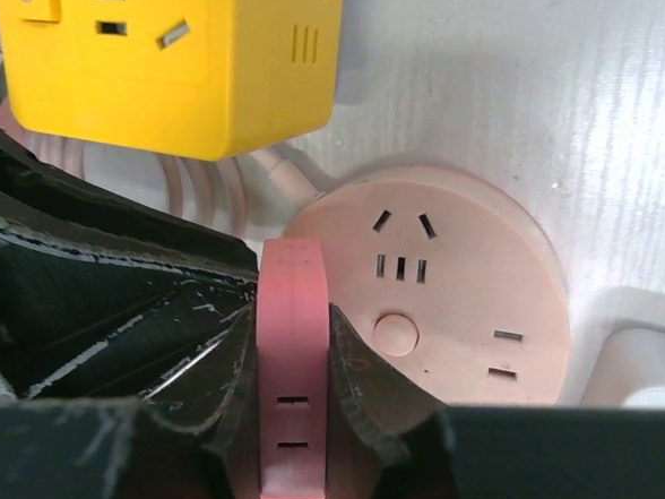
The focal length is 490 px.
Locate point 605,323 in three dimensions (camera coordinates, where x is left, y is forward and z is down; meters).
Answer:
(-0.092, 0.170, 0.025)

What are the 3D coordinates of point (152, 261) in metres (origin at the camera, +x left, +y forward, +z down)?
(0.051, 0.134, 0.003)

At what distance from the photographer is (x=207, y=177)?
0.196 meters

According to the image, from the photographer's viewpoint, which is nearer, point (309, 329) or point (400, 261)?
point (309, 329)

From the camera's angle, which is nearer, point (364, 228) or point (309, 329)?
point (309, 329)

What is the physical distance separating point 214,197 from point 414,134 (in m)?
0.084

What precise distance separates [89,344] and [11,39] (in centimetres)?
7.8

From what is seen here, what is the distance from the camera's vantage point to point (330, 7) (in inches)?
4.89

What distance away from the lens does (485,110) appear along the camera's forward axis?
0.157 m

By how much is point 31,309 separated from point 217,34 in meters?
0.088

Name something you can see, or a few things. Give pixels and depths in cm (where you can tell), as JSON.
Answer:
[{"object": "pale round socket", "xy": [430, 281], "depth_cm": 15.5}, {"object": "rose-pink socket", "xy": [291, 431]}]

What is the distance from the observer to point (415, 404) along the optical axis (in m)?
0.074

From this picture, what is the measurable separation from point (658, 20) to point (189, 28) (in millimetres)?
125

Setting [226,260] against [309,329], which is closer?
[309,329]

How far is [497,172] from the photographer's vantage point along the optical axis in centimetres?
16.2

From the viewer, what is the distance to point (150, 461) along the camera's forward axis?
0.101 ft

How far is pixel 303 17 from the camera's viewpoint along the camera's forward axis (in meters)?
0.110

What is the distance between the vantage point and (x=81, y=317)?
130mm
